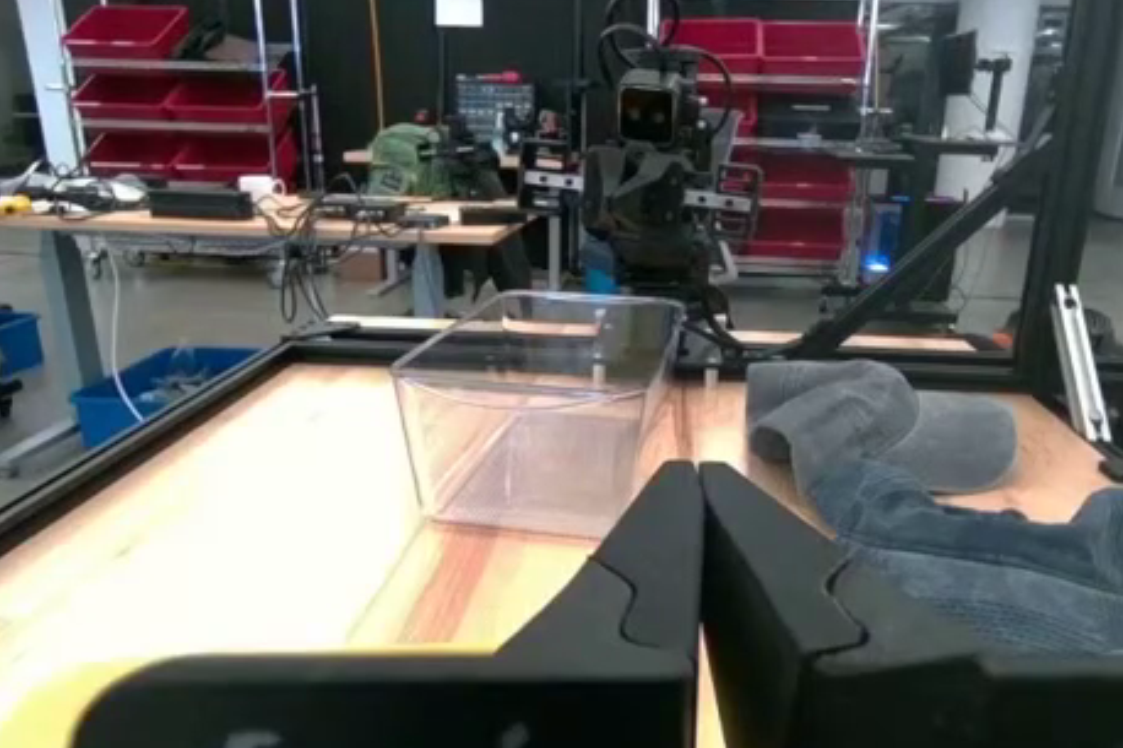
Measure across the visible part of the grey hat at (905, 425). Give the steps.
True span ≈ 20.0 cm
Edges: (748, 423), (1012, 428)
Span in pixels = sqrt((1012 - 748)^2 + (428 - 423)^2) = 264 px
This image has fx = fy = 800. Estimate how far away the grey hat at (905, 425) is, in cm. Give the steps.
Distance = focal length * true span / span in pixels = 800 * 20.0 / 264 = 60.6 cm
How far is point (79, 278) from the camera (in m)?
2.82
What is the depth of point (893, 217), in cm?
393.9
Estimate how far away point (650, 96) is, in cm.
58.3
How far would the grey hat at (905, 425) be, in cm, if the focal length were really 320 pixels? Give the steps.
Distance = focal length * true span / span in pixels = 320 * 20.0 / 264 = 24.2 cm
